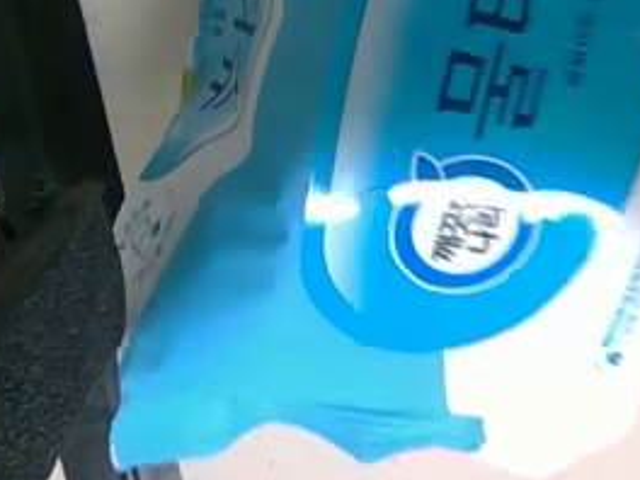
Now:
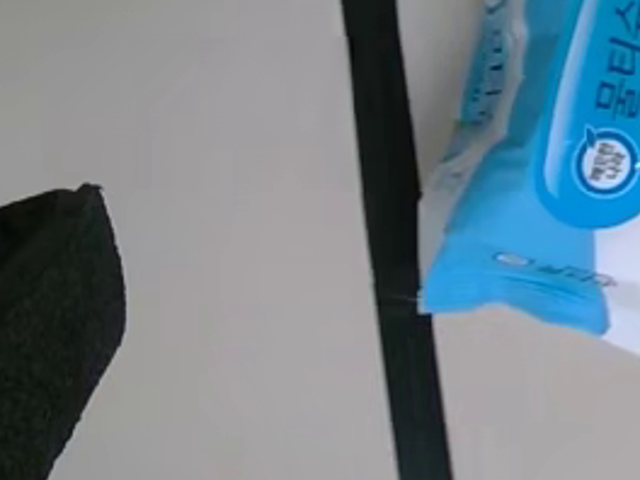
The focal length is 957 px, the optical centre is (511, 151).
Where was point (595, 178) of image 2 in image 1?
[442, 256]
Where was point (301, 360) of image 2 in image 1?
out of view
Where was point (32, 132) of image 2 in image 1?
out of view
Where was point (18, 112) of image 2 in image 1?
out of view
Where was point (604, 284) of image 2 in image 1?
[470, 417]
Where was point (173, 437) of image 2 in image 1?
out of view
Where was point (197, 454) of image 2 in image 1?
out of view
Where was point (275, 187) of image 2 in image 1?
out of view
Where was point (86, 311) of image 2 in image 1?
on the gripper
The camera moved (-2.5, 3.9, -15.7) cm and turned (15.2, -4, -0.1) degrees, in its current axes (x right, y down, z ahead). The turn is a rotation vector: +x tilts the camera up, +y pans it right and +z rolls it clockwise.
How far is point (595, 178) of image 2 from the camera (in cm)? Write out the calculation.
Same point in image 1: (442, 256)
Lens distortion: small
Without the rotation = (442, 256) rotated by (-15.2, 4, 0.1) degrees = (507, 527)
Disparity in y = 527 - 178 = 349 px
Pixels from centre = 527 - 151 = 376 px
Depth = (focal length * move down - pixels from centre * move ahead) / disparity = (957 * 3.9 - 376 * (-15.7)) / 349 = (3732.3 - (-5903.2)) / 349 = 9635.5 / 349 = 27.6 cm
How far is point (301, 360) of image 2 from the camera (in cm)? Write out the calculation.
Same point in image 1: out of view, so can't triangulate
Depth by eye ~ 30.1 cm
